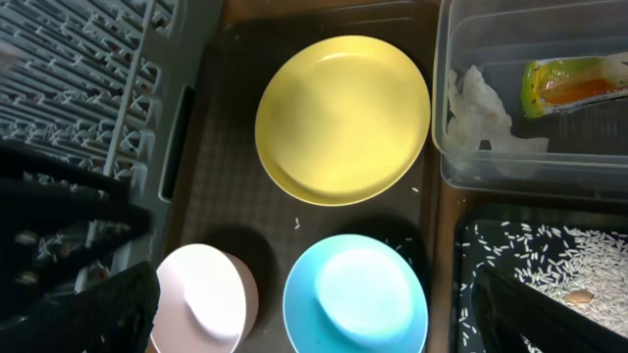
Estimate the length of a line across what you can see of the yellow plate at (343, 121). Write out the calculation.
Physical size ≈ 18.4 cm
Edge pixels: (342, 36), (342, 204)
Size in the image = 204 - 36 = 168 px
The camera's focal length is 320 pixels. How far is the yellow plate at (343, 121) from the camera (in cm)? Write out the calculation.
Distance from the camera = focal length · physical size / size in the image = 320 · 18.4 / 168 = 35.0 cm
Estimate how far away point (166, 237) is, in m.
0.380
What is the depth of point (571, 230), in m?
0.255
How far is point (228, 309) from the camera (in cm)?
34.2
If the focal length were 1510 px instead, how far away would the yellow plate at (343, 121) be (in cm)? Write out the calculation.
Distance from the camera = focal length · physical size / size in the image = 1510 · 18.4 / 168 = 165.4 cm
